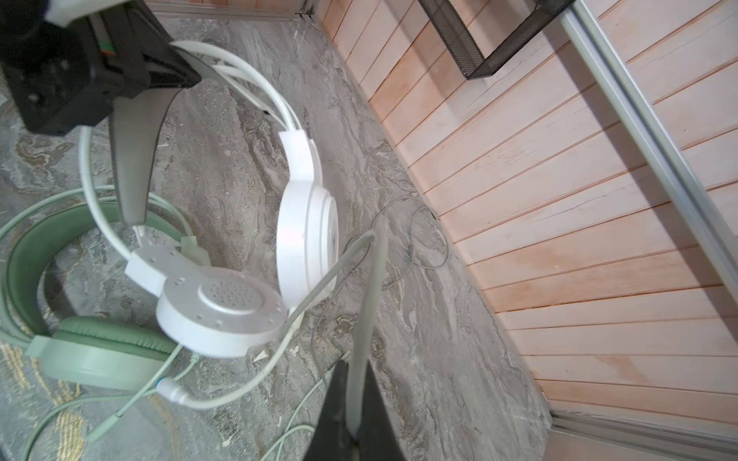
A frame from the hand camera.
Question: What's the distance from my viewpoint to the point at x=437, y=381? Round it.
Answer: 20 in

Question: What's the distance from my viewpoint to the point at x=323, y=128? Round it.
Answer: 22 in

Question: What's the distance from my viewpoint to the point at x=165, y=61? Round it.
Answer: 7 in

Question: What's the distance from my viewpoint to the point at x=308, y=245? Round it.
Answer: 7 in

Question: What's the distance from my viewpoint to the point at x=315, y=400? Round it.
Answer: 15 in

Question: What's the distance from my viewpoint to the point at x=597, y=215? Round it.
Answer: 18 in

